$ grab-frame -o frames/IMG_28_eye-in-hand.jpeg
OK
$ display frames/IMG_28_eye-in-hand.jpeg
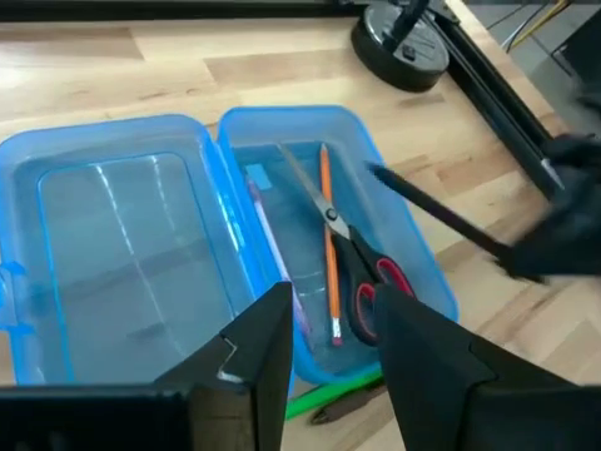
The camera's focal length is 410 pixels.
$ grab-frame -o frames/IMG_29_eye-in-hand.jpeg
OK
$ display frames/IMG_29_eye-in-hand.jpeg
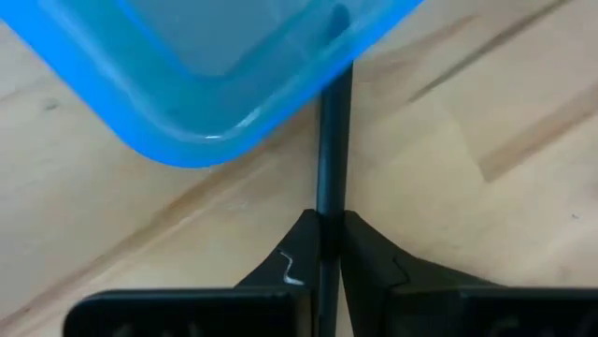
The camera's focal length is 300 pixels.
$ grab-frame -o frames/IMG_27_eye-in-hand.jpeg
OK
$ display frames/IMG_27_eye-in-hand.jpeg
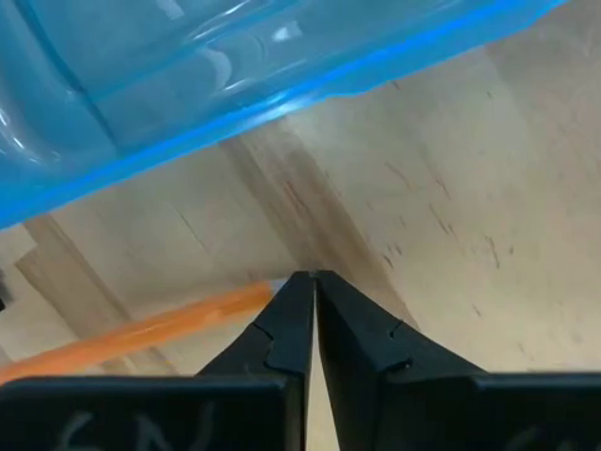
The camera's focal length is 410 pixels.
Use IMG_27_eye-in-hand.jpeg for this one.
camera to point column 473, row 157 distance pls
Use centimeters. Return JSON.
{"estimate_cm": 9.6}
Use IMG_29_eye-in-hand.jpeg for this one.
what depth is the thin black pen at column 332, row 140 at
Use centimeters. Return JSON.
{"estimate_cm": 9.8}
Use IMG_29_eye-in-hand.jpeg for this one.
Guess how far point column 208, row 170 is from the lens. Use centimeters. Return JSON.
{"estimate_cm": 10.1}
